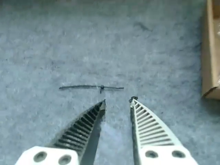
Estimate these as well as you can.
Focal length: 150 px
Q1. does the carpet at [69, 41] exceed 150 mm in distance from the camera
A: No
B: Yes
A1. B

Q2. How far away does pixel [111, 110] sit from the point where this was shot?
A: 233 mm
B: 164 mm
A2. A

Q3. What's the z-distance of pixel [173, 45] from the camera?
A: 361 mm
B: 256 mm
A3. B

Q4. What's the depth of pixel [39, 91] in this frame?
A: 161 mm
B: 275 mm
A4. B

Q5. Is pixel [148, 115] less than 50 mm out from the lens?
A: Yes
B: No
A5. B

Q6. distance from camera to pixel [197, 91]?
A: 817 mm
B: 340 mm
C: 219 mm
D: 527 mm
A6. C

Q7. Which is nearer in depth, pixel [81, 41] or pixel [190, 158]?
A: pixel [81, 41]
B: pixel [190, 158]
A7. B

